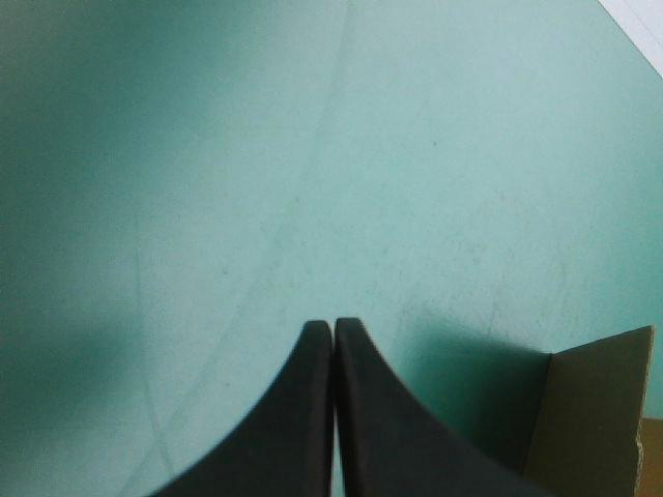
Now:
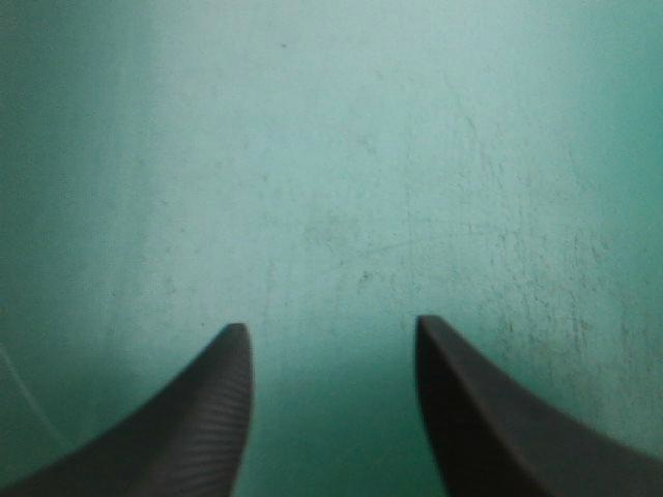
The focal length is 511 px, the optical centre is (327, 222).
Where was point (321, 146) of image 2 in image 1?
[433, 243]
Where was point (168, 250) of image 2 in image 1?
[284, 286]
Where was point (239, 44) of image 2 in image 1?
[397, 132]
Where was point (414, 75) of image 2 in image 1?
[527, 210]
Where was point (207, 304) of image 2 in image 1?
hidden
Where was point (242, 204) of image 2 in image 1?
[354, 269]
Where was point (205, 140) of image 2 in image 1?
[344, 202]
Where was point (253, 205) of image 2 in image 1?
[361, 273]
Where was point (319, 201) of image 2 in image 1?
[415, 290]
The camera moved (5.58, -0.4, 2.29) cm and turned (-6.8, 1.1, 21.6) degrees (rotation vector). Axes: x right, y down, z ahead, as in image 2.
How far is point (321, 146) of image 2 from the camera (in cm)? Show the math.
Match in image 1: (433, 243)
Lens distortion: small
With the camera's turn undone = (433, 243) rotated by (6.8, -1.1, -21.6) degrees = (413, 145)
Shift in x = 413 - 321 = 92 px
Pixels from centre = 413 - 327 = 86 px
Depth = (focal length × move right - pixels from centre × move ahead) / shift = (511 × 5.58 - 86 × 2.29) / 92 = (2851.38 - 196.94) / 92 = 2654.44 / 92 = 28.9 cm
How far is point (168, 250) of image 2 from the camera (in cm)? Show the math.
Match in image 1: (284, 286)
Lens distortion: small
With the camera's turn undone = (284, 286) rotated by (6.8, -1.1, -21.6) degrees = (290, 240)
Shift in x = 290 - 168 = 122 px
Pixels from centre = 290 - 327 = -37 px
Depth = (focal length × move right - pixels from centre × move ahead) / shift = (511 × 5.58 - (-37) × 2.29) / 122 = (2851.38 - (-84.73)) / 122 = 2936.11 / 122 = 24.1 cm
